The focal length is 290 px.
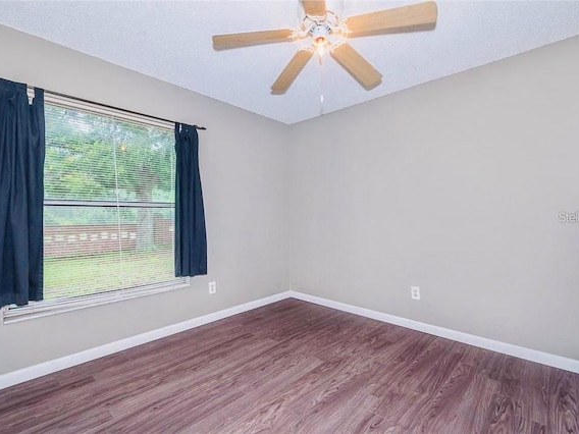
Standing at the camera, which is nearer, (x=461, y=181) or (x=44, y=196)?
(x=44, y=196)

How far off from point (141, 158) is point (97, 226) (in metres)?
0.71

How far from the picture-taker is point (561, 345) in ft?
7.02

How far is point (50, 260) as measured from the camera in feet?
6.99

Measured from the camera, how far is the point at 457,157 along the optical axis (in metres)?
2.61

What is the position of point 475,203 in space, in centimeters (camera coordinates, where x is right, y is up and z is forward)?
(162, 12, 251)

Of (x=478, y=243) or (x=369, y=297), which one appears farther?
(x=369, y=297)

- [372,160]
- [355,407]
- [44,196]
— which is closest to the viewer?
[355,407]

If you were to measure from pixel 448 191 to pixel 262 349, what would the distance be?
87.1 inches

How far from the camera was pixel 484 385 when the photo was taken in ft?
6.44

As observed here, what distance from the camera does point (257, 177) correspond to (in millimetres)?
3647

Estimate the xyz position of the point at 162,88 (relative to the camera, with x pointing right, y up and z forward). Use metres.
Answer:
(-1.23, 1.24, 2.78)

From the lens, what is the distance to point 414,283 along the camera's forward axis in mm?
2883

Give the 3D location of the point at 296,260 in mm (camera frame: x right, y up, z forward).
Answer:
(91, -605, 4008)

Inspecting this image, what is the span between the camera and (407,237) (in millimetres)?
2932

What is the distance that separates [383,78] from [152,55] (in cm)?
203

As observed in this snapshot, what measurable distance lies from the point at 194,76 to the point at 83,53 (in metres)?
0.85

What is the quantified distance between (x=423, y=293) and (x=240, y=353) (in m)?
1.82

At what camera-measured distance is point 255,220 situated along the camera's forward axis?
3625mm

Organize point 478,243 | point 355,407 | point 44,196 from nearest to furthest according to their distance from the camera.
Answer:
point 355,407, point 44,196, point 478,243

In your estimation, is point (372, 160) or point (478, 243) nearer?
point (478, 243)

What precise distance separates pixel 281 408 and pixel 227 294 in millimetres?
1692

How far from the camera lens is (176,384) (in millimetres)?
2007
